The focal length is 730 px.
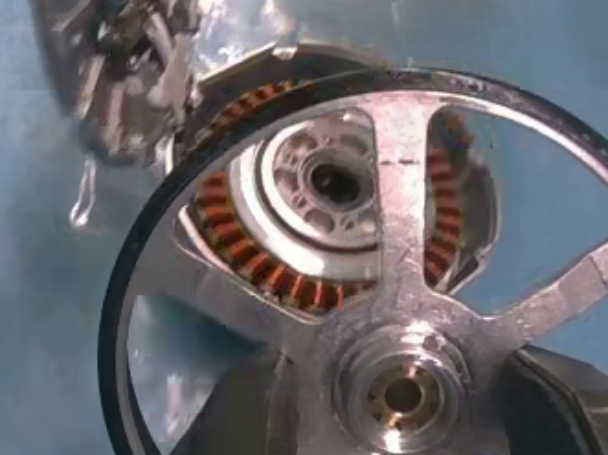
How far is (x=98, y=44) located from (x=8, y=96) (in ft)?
0.316

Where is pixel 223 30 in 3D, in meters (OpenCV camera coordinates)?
(-0.029, -0.070, 0.268)

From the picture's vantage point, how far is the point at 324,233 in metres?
0.194

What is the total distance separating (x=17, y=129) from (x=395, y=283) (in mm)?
168

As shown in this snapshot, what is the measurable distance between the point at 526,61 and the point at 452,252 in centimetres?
13.3

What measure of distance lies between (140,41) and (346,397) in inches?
4.46

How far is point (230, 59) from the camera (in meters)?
0.261

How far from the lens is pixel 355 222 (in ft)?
0.649

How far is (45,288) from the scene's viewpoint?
0.199 metres

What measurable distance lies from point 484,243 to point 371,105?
12.5 cm

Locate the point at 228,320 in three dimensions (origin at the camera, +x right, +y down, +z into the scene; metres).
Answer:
(-0.010, 0.013, 0.098)

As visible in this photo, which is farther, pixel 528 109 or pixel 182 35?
pixel 182 35

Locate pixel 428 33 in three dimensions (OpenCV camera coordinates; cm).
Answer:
(5.1, -7.7, 29.7)

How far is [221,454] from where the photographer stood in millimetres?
69

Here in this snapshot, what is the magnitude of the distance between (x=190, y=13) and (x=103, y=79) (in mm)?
55

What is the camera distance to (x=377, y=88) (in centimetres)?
8.8

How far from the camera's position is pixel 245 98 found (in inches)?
8.38

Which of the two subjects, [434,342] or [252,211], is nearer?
[434,342]

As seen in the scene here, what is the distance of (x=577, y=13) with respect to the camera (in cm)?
32.9

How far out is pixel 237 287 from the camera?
97 mm

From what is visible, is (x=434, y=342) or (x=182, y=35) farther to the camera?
(x=182, y=35)
